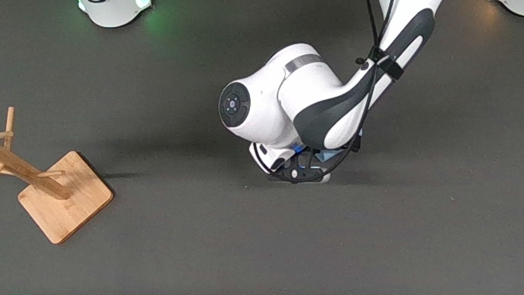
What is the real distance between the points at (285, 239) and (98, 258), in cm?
39.4
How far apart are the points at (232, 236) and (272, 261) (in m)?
0.100
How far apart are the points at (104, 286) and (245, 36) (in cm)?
65.8
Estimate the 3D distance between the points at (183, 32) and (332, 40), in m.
0.370
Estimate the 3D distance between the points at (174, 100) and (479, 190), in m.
0.720
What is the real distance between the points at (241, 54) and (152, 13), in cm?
26.5
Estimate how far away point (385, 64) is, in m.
0.704
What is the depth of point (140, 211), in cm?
109.5
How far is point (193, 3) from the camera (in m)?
1.283
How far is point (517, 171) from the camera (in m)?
1.090
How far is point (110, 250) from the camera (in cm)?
106.4
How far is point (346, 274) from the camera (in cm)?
103.2
